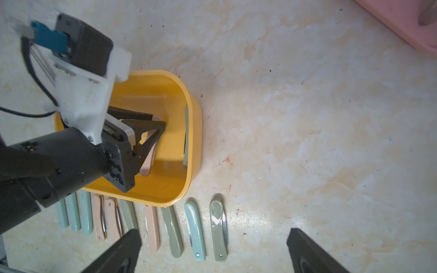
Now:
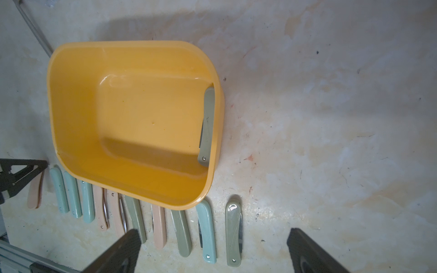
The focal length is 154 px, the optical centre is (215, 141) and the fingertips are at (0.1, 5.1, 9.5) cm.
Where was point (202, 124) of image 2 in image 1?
[185, 135]
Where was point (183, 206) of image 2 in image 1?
[170, 202]
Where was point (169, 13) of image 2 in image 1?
[155, 47]
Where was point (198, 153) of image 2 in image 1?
[183, 159]
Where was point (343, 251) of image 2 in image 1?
[312, 235]
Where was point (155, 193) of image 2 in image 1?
[145, 195]
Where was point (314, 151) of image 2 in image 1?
[278, 149]
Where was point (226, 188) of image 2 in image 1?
[210, 189]
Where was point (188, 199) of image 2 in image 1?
[173, 196]
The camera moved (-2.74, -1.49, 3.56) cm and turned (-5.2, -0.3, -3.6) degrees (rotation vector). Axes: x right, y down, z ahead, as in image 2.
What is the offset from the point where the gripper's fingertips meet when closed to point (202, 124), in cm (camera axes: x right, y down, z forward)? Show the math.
Same point in image 1: (185, 135)
Lens distortion: small
Without the rotation = (185, 135) rotated by (5.2, 0.3, 3.6) degrees = (186, 119)
Disparity in x = 186 - 202 = -16 px
Pixels from centre = 186 - 215 = -29 px
Depth = (focal length × move right - pixels from centre × move ahead) / disparity = (154 × (-2.74) - (-29) × 3.56) / (-16) = (-421.96 - (-103.24)) / (-16) = -318.72 / (-16) = 19.9 cm
Right of the camera = (x - centre x) × depth / focal length = (202 - 215) × 19.9 / 154 = -1.7 cm
Down from the camera = (y - centre y) × depth / focal length = (124 - 141) × 19.9 / 154 = -2.2 cm
From the fingertips = (right, down, depth) - fingertips = (-1.7, -2.2, 19.9) - (0.1, 5.1, 9.5) = (-1.8, -7.3, 10.4) cm
Between the fingers? no
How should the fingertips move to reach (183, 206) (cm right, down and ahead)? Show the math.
Same point in image 1: (170, 202)
Lens distortion: small
Without the rotation = (170, 202) rotated by (5.2, 0.3, 3.6) degrees = (169, 183)
Disparity in y = 183 - 206 = -23 px
Pixels from centre = 183 - 141 = 42 px
Depth = (focal length × move down - pixels from centre × move ahead) / disparity = (154 × (-1.49) - 42 × 3.56) / (-23) = (-229.46 - 149.52) / (-23) = -378.98 / (-23) = 16.5 cm
Right of the camera ≈ -3.4 cm
Down from the camera ≈ 6.5 cm
From the fingertips = (right, down, depth) - fingertips = (-3.4, 6.5, 16.5) - (0.1, 5.1, 9.5) = (-3.5, 1.4, 7.0) cm
Between the fingers? no
